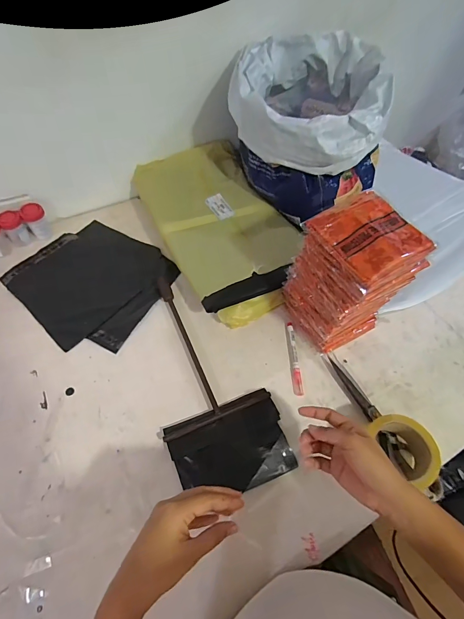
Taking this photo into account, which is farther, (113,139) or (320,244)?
(113,139)

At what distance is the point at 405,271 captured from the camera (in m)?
0.457

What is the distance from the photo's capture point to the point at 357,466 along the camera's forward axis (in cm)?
37.4

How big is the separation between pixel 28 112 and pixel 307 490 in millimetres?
837

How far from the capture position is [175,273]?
2.235 ft

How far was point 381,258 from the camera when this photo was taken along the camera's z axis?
434mm

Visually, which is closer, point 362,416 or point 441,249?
point 362,416

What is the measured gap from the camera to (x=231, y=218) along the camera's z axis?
0.697 m

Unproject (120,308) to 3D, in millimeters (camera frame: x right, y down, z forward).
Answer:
(-215, -1, 638)

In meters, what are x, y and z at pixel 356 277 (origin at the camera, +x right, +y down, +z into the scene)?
(0.161, -0.042, 0.430)

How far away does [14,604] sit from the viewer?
1.310ft

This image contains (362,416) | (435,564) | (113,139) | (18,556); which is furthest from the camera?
(113,139)

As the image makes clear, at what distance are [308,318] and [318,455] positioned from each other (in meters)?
0.236

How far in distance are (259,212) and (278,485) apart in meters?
0.520

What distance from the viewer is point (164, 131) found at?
30.27 inches

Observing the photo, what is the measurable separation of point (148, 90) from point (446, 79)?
107.6 cm

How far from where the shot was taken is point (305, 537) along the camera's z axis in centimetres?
45.3

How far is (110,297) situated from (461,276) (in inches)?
29.98

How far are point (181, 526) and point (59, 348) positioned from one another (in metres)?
0.398

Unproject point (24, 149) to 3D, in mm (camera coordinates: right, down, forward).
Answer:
(-418, -322, 667)

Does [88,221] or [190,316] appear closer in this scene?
[190,316]

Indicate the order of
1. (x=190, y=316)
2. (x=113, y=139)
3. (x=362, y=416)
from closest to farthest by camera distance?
1. (x=362, y=416)
2. (x=190, y=316)
3. (x=113, y=139)

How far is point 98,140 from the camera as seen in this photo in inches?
28.86
